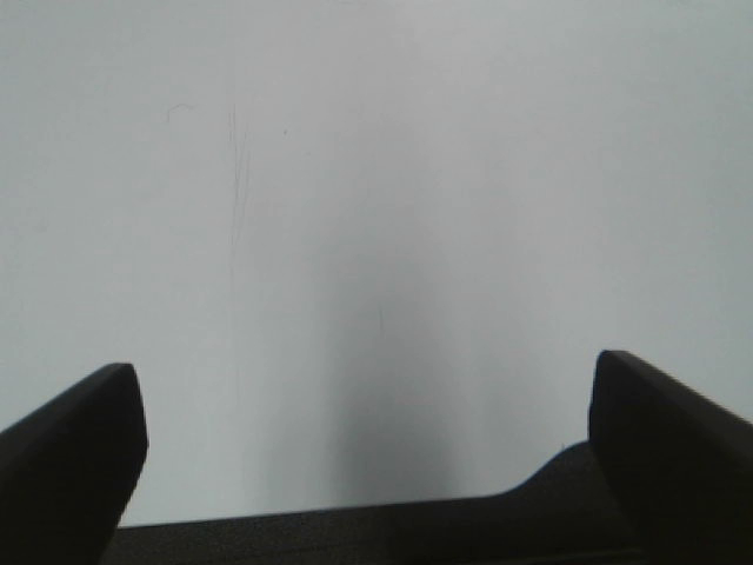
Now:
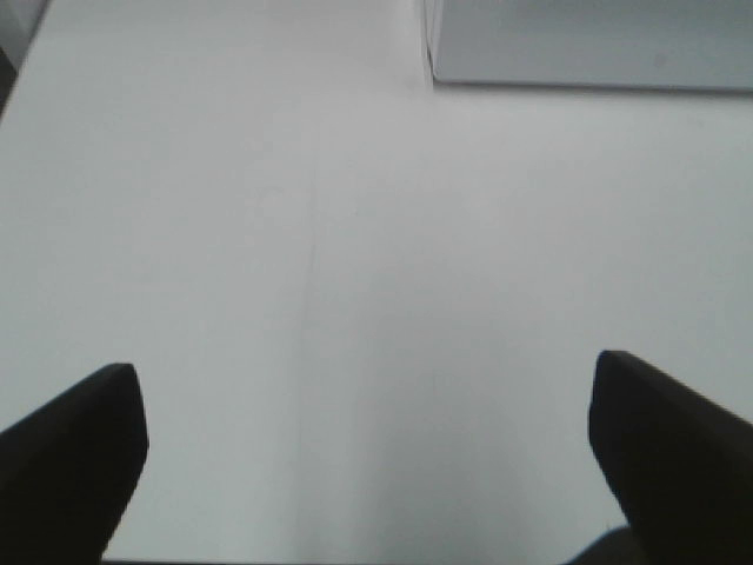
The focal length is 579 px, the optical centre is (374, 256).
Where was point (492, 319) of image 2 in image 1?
[440, 230]
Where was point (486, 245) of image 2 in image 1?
[431, 141]
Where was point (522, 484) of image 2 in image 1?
[475, 407]
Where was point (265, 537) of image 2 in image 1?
[209, 493]
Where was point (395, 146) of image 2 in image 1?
[318, 19]
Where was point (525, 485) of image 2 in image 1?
[478, 408]
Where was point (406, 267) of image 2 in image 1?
[341, 177]
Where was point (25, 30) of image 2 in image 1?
out of view
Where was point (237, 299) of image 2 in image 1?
[146, 233]
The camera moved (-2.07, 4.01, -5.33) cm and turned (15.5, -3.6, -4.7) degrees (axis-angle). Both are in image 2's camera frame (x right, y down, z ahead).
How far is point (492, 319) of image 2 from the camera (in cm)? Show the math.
In image 1: (440, 230)
Lens distortion: small
Without the rotation = (440, 230) rotated by (-15.5, 3.6, 4.7) degrees = (475, 397)
Parallax in y = 397 - 319 = 78 px
Pixels from centre = 397 - 256 = 141 px
Depth = (focal length * move down - pixels from centre * move ahead) / parallax = (579 * 4.01 - 141 * (-5.33)) / 78 = (2321.79 - (-751.53)) / 78 = 3073.32 / 78 = 39.4 cm
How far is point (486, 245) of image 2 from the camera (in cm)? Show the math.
In image 1: (431, 141)
Lens distortion: small
Without the rotation = (431, 141) rotated by (-15.5, 3.6, 4.7) degrees = (470, 305)
Parallax in y = 305 - 245 = 60 px
Pixels from centre = 305 - 256 = 49 px
Depth = (focal length * move down - pixels from centre * move ahead) / parallax = (579 * 4.01 - 49 * (-5.33)) / 60 = (2321.79 - (-261.17)) / 60 = 2582.96 / 60 = 43.0 cm
